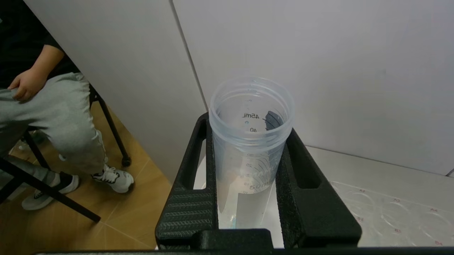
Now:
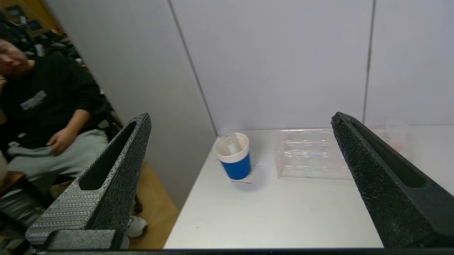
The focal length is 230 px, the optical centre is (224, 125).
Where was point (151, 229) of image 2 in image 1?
[137, 188]
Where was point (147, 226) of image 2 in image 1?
[133, 184]
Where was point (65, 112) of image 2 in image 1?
[30, 47]
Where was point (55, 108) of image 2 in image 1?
[15, 41]
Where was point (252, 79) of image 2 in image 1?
[278, 75]
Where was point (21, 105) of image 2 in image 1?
out of view
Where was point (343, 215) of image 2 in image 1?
out of view
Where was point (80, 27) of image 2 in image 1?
out of view
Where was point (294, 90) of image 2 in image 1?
[347, 108]
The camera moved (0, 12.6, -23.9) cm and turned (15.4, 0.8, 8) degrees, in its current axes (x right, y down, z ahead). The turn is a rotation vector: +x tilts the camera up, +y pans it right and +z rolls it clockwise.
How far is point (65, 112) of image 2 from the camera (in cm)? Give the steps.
Same point in image 1: (30, 47)
Lens distortion: small
With the camera's turn undone = (30, 47) rotated by (-15.4, -0.8, -8) degrees = (27, 138)
Shift in x = 27 - 65 = -38 px
Pixels from centre = 27 - 224 = -197 px
Depth = (focal length * move right - pixels from centre * move ahead) / shift = (230 * 0 - (-197) * (-23.9)) / (-38) = (0 - 4708.3) / (-38) = -4708.3 / (-38) = 123.9 cm
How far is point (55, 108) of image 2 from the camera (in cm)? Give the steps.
Same point in image 1: (15, 41)
Lens distortion: small
With the camera's turn undone = (15, 41) rotated by (-15.4, -0.8, -8) degrees = (13, 134)
Shift in x = 13 - 55 = -42 px
Pixels from centre = 13 - 224 = -211 px
Depth = (focal length * move right - pixels from centre * move ahead) / shift = (230 * 0 - (-211) * (-23.9)) / (-42) = (0 - 5042.9) / (-42) = -5042.9 / (-42) = 120.1 cm
